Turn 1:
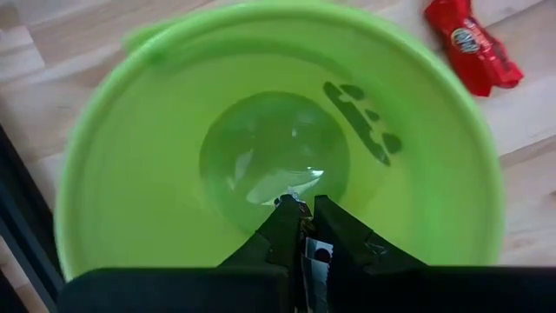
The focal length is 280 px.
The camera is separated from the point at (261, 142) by 20 cm.
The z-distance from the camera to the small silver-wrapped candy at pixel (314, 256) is 9 cm.
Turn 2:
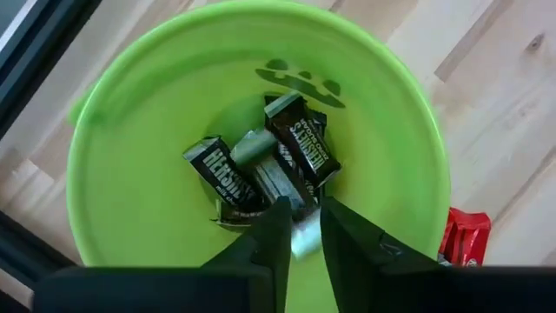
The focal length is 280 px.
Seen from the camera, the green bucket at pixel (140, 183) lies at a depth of 14 cm.
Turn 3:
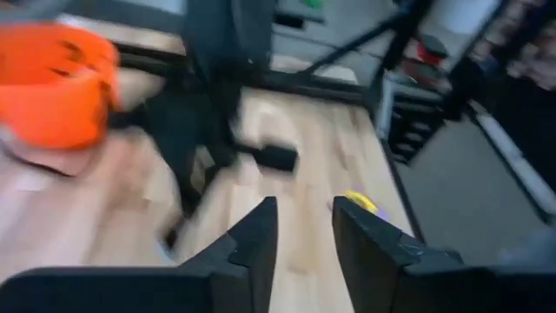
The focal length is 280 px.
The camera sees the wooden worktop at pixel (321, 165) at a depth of 55 cm.
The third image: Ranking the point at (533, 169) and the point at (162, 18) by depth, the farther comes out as the point at (162, 18).
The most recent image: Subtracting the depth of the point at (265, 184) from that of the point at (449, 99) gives 25 cm.
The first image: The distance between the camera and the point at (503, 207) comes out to 9 cm.
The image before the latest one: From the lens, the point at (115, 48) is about 22 cm away.
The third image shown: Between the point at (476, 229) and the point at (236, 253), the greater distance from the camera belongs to the point at (476, 229).
